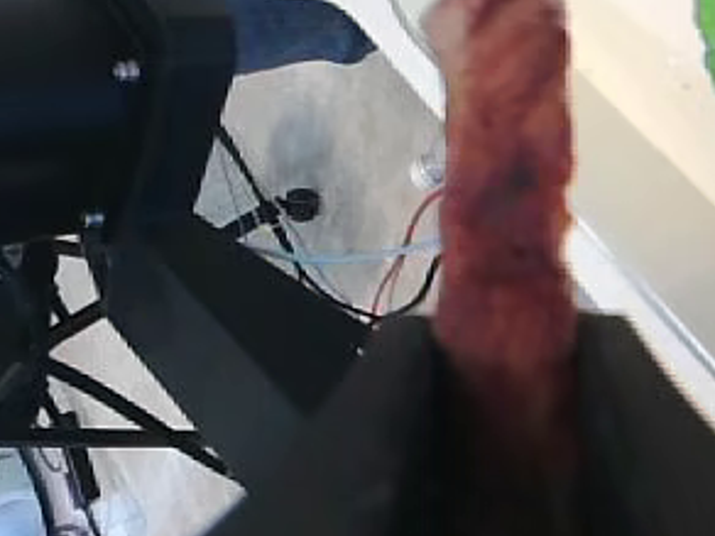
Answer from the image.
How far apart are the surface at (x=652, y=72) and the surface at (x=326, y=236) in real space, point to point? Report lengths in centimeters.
185.4 cm

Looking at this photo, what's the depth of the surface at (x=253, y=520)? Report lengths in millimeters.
84 mm

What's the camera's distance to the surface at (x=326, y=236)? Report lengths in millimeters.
2099 mm

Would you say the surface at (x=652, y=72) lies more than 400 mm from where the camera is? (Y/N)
N

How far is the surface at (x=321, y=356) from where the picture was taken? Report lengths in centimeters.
43.5 cm

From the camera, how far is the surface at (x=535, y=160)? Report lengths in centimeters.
10.5 cm

